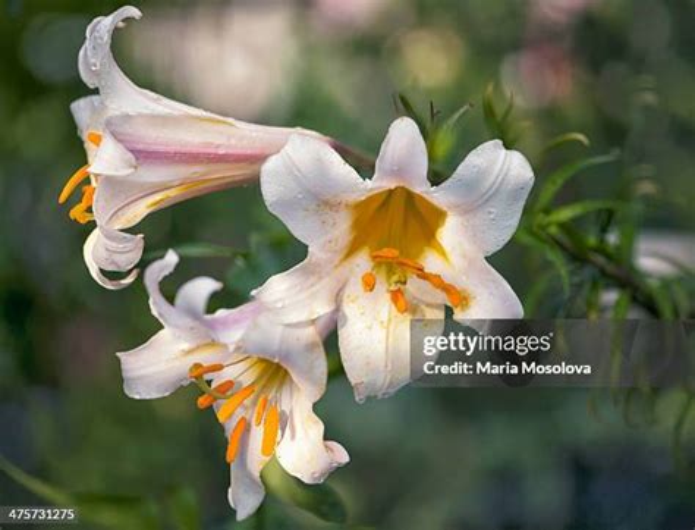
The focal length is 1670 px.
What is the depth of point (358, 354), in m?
0.73
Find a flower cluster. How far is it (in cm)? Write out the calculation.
Location: (298, 307)
Endpoints: (69, 179), (518, 316)
Size in the image = sqrt((518 - 69)^2 + (316 - 179)^2) = 469 px
Real size ≈ 20.5 cm
Depth = focal length * real size / size in the image = 1670 * 20.5 / 469 = 73.0 cm
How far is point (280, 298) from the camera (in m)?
0.72
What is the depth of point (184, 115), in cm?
75.0
